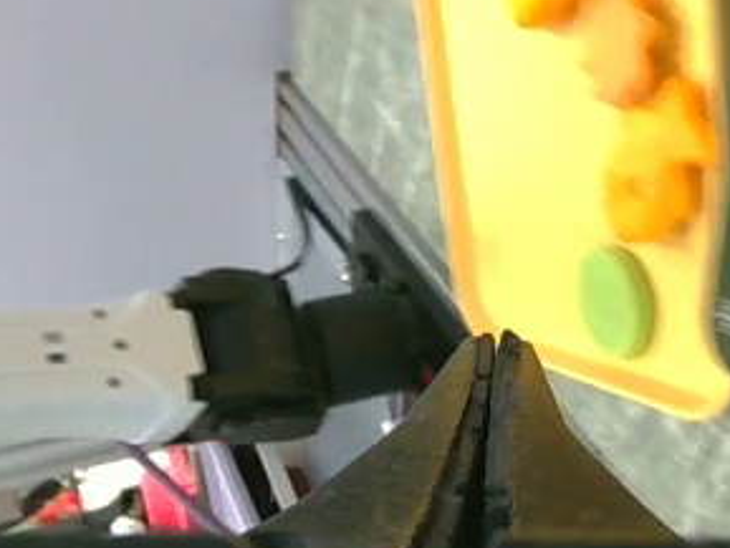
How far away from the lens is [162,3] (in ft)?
2.40

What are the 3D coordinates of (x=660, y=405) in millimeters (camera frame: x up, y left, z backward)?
(-47, -105, -344)

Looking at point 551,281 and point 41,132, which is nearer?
point 551,281

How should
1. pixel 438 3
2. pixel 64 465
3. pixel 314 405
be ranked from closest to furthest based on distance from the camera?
pixel 438 3
pixel 314 405
pixel 64 465

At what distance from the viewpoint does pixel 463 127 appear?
48.4cm

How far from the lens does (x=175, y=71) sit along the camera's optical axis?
0.76 metres

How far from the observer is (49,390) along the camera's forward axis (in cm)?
46.7

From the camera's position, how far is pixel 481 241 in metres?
0.49

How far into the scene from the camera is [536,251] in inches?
17.07

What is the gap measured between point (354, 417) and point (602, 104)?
43.0 cm

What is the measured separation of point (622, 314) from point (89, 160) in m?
0.52

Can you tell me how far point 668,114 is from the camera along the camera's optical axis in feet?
1.01

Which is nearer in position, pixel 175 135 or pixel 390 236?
pixel 390 236

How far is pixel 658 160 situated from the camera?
31.6cm

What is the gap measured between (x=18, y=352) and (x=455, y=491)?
0.41m

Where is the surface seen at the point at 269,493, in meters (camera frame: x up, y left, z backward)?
(-0.193, 0.081, -0.907)

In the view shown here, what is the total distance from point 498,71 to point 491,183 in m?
0.05

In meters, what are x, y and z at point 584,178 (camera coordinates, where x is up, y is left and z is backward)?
(0.038, -0.087, -0.383)

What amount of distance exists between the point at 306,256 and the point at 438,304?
9.49 inches

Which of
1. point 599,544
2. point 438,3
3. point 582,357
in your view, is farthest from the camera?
point 438,3

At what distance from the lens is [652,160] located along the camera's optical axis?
317 mm

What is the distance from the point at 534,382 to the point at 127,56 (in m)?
0.68

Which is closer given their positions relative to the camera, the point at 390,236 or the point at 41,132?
the point at 390,236
